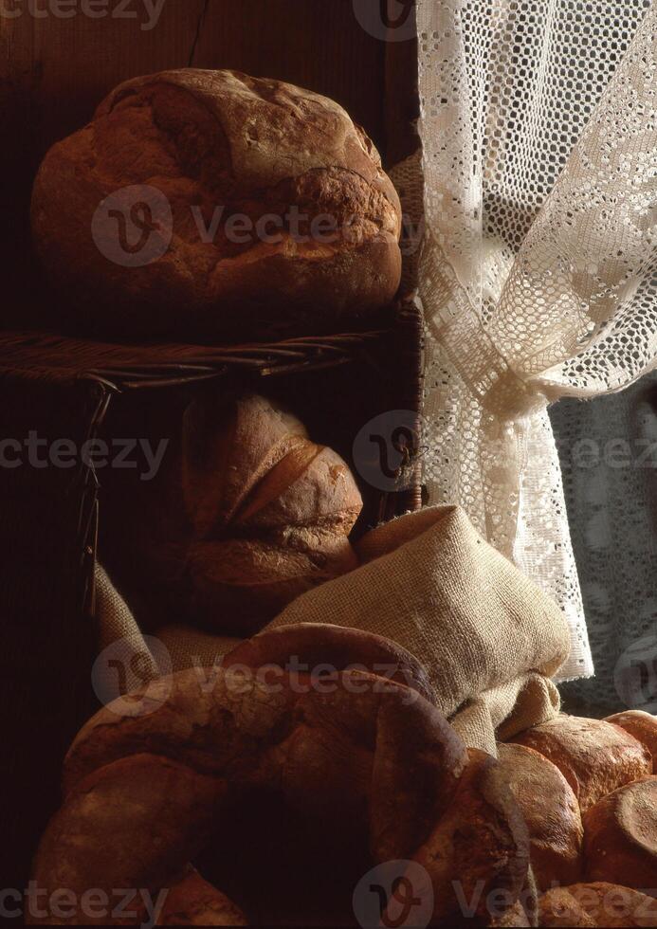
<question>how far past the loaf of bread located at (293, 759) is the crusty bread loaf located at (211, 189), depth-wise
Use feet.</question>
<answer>about 0.8 feet</answer>
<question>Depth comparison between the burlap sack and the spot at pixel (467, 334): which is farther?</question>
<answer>the spot at pixel (467, 334)</answer>
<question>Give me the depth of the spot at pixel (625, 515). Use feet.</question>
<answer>about 4.9 feet</answer>
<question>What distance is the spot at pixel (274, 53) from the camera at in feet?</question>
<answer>about 4.3 feet</answer>
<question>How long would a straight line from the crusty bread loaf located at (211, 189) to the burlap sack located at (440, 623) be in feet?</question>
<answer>about 1.2 feet</answer>
